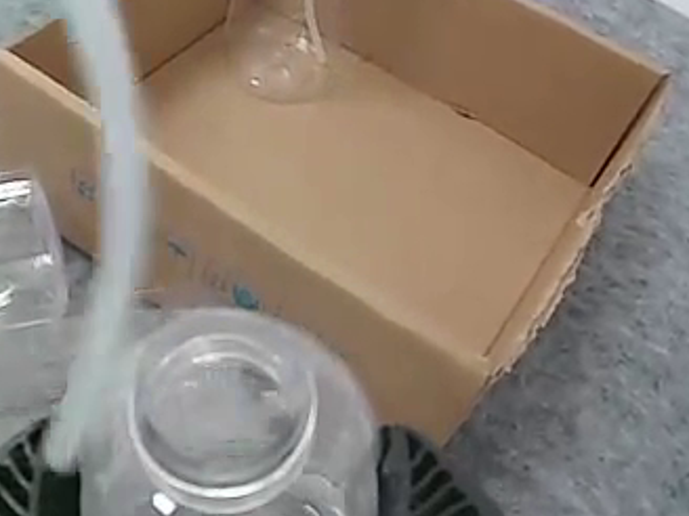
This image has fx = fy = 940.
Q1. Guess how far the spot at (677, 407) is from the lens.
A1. 30.5cm

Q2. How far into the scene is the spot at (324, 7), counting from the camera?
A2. 33.3cm

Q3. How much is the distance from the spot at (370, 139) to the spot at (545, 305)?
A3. 12.0cm

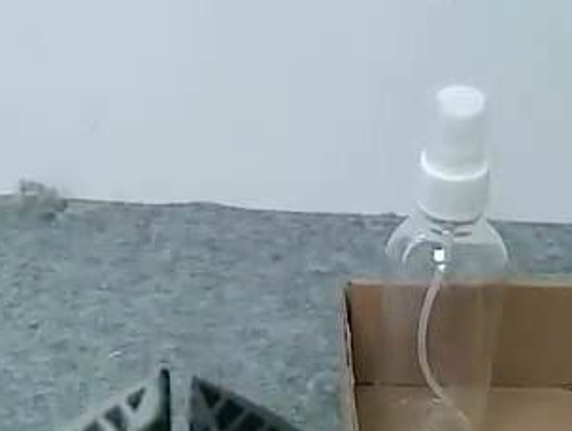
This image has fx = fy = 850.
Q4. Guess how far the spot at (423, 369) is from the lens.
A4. 31.6cm

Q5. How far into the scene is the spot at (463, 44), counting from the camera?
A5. 45.4cm

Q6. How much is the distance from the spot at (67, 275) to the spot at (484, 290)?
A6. 23.9cm

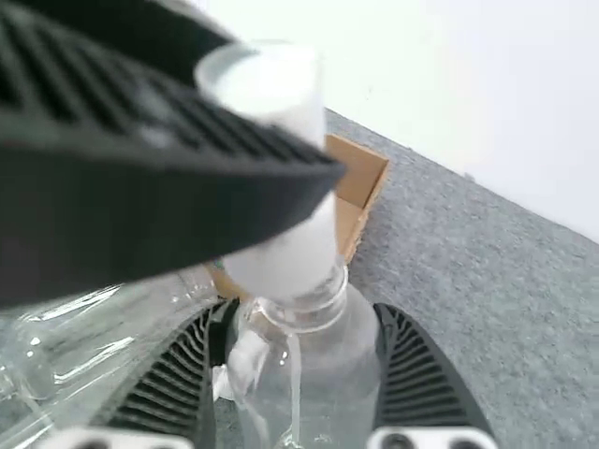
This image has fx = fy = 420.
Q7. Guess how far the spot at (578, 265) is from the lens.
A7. 40.3cm

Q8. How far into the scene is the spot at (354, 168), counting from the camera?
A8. 35.4cm

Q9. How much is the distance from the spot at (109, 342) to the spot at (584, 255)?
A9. 42.8cm

